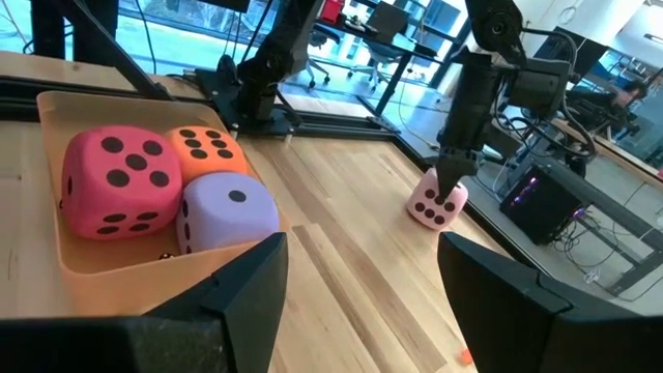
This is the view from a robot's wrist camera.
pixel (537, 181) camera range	2.79 meters
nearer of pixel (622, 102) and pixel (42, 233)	Pixel (42, 233)
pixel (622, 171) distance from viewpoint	2.72 meters
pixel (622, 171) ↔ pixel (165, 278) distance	3.49 meters
